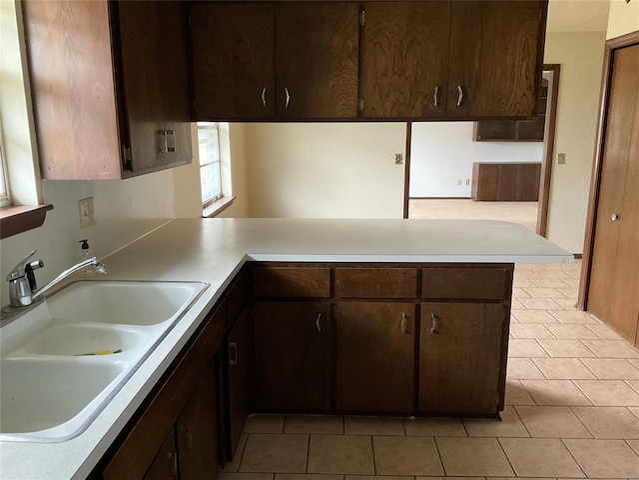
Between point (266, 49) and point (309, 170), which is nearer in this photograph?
point (266, 49)

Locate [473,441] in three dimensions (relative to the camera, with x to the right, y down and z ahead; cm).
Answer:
(69, 90, 242)

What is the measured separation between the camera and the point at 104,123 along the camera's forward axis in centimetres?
170

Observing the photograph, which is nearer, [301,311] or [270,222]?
[301,311]

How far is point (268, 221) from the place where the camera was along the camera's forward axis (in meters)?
3.01

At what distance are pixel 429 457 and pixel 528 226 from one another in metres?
5.79

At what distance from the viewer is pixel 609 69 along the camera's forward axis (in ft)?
12.0

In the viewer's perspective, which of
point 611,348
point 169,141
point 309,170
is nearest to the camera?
point 169,141

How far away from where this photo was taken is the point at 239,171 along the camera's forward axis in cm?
518

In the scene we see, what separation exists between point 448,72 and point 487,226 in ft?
2.76

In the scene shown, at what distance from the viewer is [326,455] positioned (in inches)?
91.7

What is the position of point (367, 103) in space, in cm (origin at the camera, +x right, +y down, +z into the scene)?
(23, -64, 255)

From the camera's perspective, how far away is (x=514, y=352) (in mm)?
3369

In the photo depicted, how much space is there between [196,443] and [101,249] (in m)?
0.95

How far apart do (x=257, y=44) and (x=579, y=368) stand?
8.28 ft

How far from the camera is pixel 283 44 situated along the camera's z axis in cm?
250

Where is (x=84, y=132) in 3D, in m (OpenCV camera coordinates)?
(-0.74, -0.34, 1.71)

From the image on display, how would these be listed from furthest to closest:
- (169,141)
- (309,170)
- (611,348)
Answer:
(309,170)
(611,348)
(169,141)

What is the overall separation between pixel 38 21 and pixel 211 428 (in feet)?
4.65

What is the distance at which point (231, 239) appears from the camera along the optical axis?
259 cm

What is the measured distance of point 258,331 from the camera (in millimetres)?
2447

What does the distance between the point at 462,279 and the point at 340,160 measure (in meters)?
3.39

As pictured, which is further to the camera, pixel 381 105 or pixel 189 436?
pixel 381 105
